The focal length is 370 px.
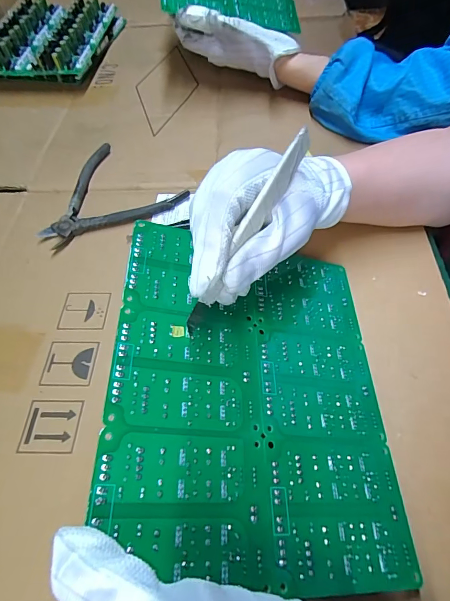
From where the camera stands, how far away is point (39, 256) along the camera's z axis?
13.69 inches

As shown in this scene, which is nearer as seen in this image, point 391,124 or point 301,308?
point 301,308

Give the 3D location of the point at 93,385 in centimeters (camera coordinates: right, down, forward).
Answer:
(-9.9, 6.3, 28.4)

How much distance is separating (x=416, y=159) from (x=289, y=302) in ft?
0.572

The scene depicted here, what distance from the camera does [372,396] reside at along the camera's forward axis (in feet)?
0.838

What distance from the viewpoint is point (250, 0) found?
1.457 ft

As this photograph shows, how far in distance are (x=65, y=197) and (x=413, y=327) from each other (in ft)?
1.193

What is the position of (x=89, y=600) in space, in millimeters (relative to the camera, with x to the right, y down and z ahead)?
(-50, 111, 146)

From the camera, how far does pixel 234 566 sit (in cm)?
17.9

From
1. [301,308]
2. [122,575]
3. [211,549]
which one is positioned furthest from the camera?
[301,308]

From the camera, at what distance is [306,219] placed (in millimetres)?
230

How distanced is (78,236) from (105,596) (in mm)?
291

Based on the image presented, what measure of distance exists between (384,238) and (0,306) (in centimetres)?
35.1

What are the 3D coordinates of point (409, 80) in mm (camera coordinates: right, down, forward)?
(201, -239, 382)

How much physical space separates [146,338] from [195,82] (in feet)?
1.392

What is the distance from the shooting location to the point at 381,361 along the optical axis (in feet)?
0.902

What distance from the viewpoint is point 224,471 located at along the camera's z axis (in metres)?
0.198

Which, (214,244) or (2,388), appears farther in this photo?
(2,388)

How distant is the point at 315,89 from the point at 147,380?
0.389 m

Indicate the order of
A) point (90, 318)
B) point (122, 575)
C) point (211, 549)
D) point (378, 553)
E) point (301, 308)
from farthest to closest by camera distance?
point (90, 318) → point (301, 308) → point (378, 553) → point (211, 549) → point (122, 575)

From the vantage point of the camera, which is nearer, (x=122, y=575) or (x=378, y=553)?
(x=122, y=575)

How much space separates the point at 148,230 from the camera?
25.8 cm

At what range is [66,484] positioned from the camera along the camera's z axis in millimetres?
253
